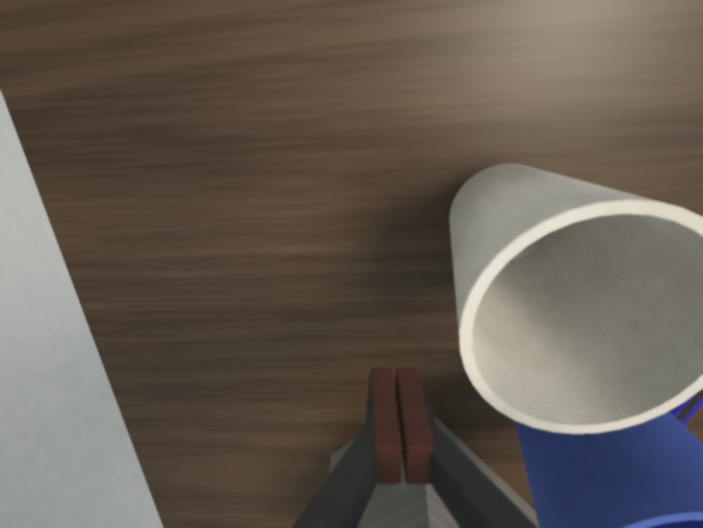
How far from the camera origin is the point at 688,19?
0.15 m

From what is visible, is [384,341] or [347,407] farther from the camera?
[347,407]

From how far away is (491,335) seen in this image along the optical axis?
139 mm

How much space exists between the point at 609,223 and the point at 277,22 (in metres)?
0.14

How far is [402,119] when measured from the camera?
0.17 metres

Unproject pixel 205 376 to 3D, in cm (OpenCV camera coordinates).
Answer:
(-8.2, 6.4, 23.7)

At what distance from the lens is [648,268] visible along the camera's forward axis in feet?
0.41

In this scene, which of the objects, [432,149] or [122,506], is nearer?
[432,149]

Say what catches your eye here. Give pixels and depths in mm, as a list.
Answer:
- cup [576, 299]: 153 mm

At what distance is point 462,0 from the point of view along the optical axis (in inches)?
6.07

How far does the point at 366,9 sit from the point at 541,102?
77mm

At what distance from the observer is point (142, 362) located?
0.774 feet

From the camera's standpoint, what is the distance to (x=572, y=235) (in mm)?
166

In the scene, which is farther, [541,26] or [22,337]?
[22,337]

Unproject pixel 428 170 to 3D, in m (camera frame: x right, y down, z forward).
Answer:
(0.033, -0.040, 0.181)

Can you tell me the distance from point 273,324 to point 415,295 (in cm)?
7.5

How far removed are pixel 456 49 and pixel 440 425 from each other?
0.19 meters

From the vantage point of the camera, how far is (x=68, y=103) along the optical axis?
18.0 centimetres
